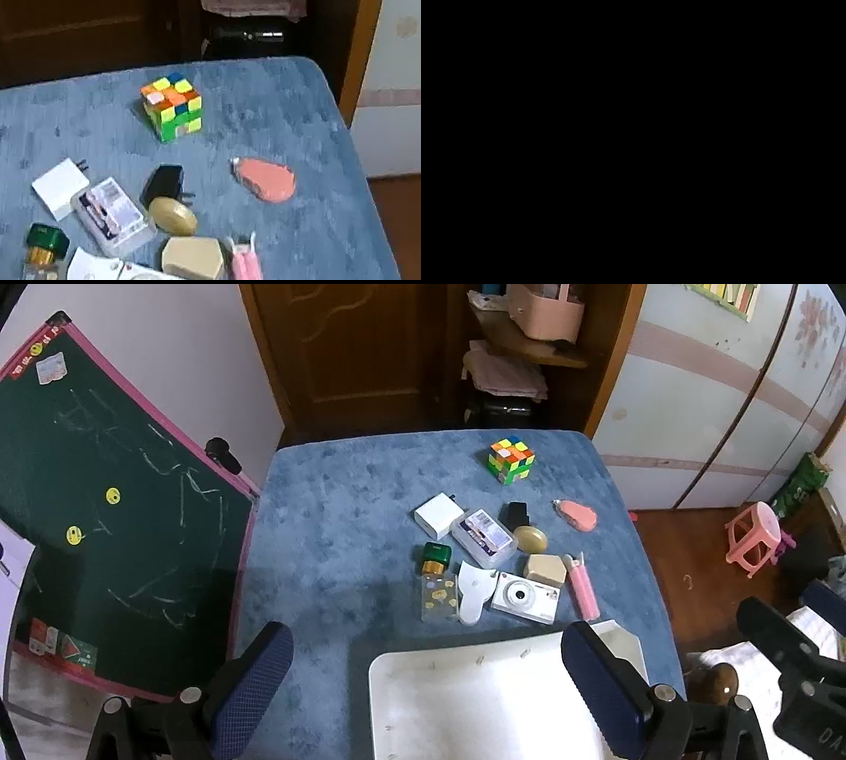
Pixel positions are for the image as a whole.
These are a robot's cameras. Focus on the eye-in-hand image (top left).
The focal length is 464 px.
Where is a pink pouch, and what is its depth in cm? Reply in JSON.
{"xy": [267, 180], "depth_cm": 51.0}
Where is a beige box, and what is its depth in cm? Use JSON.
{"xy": [193, 257], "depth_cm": 44.8}
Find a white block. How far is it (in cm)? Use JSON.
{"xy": [60, 190], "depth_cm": 49.0}
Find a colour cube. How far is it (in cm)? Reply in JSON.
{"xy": [172, 106], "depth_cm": 52.5}
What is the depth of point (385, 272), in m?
0.453
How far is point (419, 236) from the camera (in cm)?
123.1
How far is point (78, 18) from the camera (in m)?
1.472
